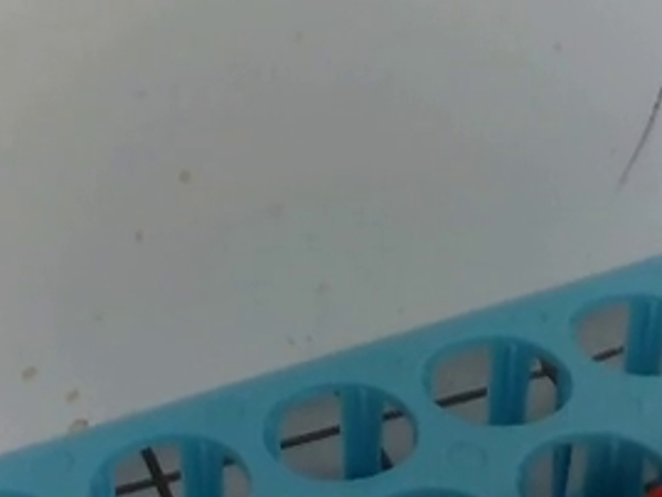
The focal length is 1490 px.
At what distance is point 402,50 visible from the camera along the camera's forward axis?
12.55 inches

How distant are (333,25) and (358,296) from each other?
0.072m

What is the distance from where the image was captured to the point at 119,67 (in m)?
0.295

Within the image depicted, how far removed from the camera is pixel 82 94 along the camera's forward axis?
11.62 inches

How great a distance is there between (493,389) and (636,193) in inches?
3.89

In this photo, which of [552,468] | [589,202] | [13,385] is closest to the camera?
[552,468]

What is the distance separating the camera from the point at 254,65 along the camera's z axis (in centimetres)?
30.6

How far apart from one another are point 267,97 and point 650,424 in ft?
0.347

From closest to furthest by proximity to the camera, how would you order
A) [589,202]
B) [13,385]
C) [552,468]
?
1. [552,468]
2. [13,385]
3. [589,202]

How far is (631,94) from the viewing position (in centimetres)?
35.1

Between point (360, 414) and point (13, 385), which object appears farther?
point (13, 385)

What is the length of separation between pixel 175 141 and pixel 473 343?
0.075m

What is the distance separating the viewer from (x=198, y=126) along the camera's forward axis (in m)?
0.309

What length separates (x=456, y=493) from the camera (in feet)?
0.804

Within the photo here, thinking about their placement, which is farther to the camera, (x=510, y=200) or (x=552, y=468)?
(x=510, y=200)

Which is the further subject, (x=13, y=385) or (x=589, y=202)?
(x=589, y=202)

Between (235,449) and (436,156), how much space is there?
107 mm

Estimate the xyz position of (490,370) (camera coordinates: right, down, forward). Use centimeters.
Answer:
(3.1, 2.4, 29.0)

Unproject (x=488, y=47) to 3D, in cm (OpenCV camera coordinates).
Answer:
(3.4, -4.4, 32.7)

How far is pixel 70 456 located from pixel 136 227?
2.89 inches

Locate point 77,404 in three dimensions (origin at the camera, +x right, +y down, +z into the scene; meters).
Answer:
(-0.057, 0.035, 0.335)

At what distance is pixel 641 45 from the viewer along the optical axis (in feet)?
1.128

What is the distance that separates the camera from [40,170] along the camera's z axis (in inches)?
11.85
